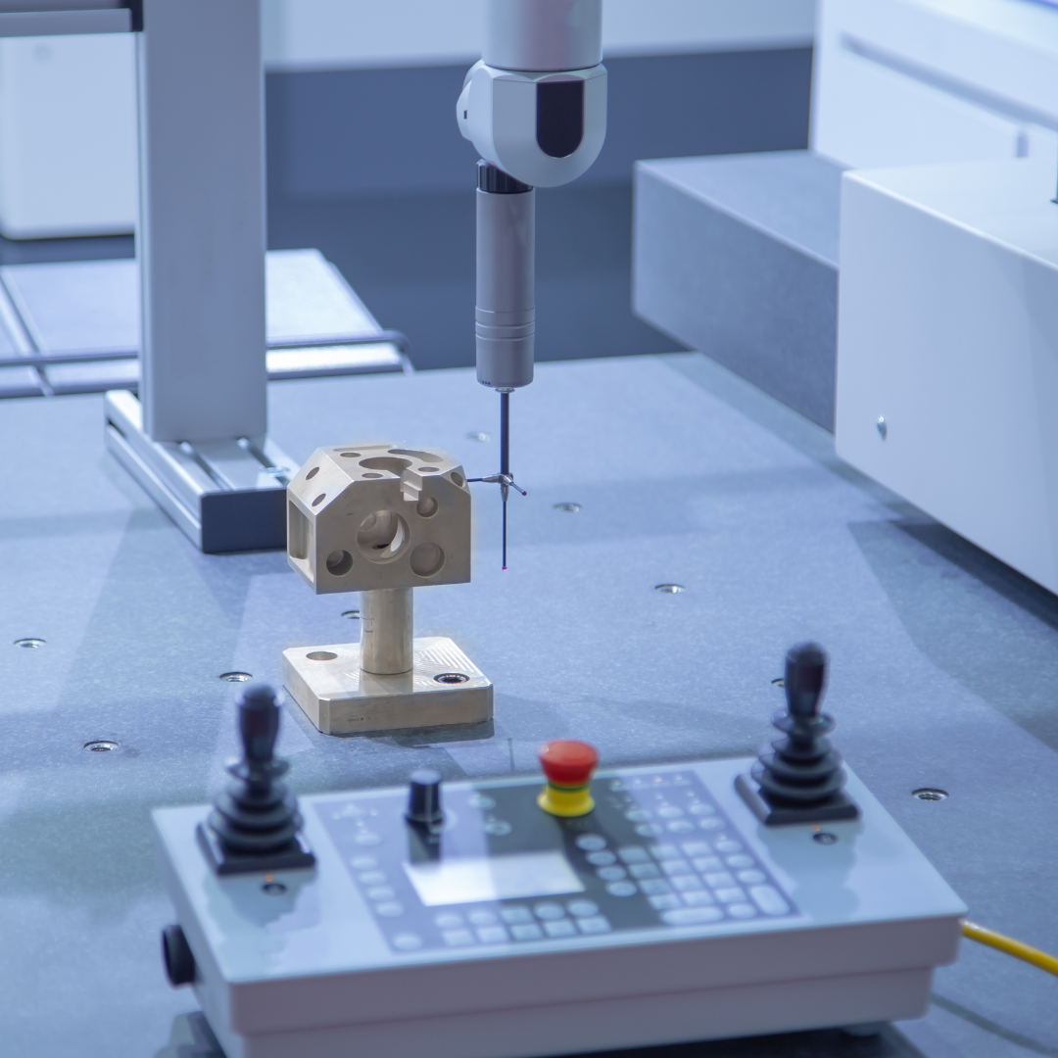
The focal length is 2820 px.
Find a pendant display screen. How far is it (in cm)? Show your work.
Position in the image: (493, 877)
Edge pixels: (410, 882), (576, 873)
Size in the image = √((576 - 410)² + (882 - 873)²) = 166 px
Physical size ≈ 7.3 cm
Distance = focal length × physical size / size in the image = 2820 × 7.3 / 166 = 124.0 cm
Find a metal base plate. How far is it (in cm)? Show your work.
Position in the image: (386, 696)
Edge pixels: (285, 683), (490, 693)
Size in the image = √((490 - 285)² + (693 - 683)²) = 205 px
Physical size ≈ 11.6 cm
Distance = focal length × physical size / size in the image = 2820 × 11.6 / 205 = 159.6 cm
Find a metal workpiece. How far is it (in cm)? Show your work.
Position in the image: (382, 560)
Edge pixels: (371, 445), (391, 728)
Size in the image = √((391 - 371)² + (728 - 445)²) = 284 px
Physical size ≈ 15.9 cm
Distance = focal length × physical size / size in the image = 2820 × 15.9 / 284 = 157.9 cm
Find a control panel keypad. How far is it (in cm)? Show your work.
Position in the image: (596, 850)
Edge pixels: (346, 863), (761, 863)
Size in the image = 761 - 346 = 415 px
Physical size ≈ 18.6 cm
Distance = focal length × physical size / size in the image = 2820 × 18.6 / 415 = 126.4 cm
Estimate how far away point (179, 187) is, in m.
1.921
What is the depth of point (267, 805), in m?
1.260
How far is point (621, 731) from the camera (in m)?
1.578
